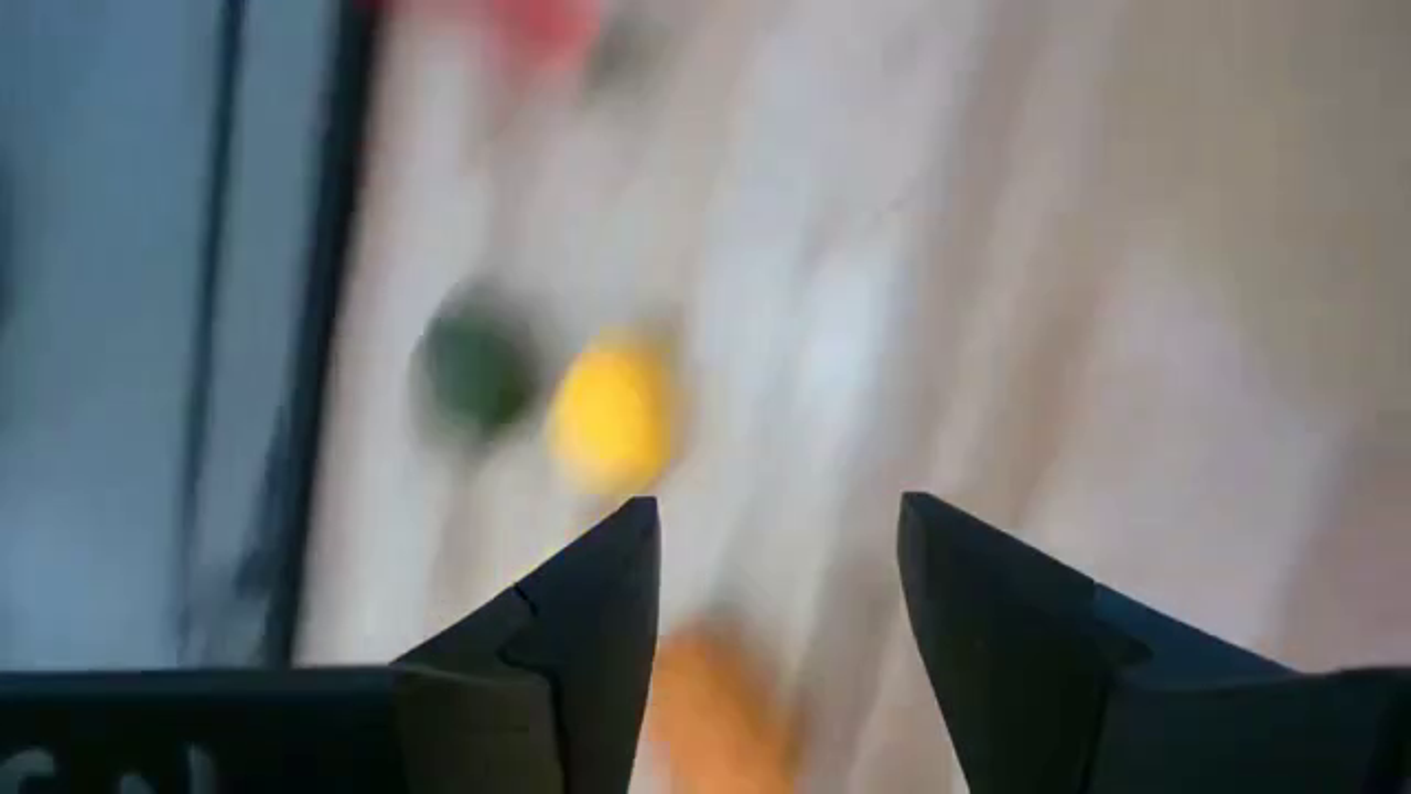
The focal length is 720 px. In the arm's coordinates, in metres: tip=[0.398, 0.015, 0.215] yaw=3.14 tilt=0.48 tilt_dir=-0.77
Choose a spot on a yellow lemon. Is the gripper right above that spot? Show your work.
Yellow lemon: pixel (614, 400)
Spot straight below the gripper: (915, 437)
Gap right in the picture ≈ -0.128 m
Gap up in the picture ≈ 0.017 m
Picture right, in the arm's axes = (cos(yaw), sin(yaw)) = (cos(3.14), sin(3.14)) = (-1.000, 0.002)
Picture up, in the arm's axes = (-sin(yaw), cos(yaw)) = (-0.002, -1.000)
Move = gap right × picture right + gap up × picture up = -0.128 × (-1.000, 0.002) + 0.017 × (-0.002, -1.000) = (0.128, -0.017) m
Target = tip + move = (0.398, 0.015) + (0.128, -0.017) = (0.526, -0.002) m
Length of the move = √(0.128² + (-0.017)²) = 0.129 m
Lined up (within 0.02 m)? 0.129 ≥ 0.02, so no
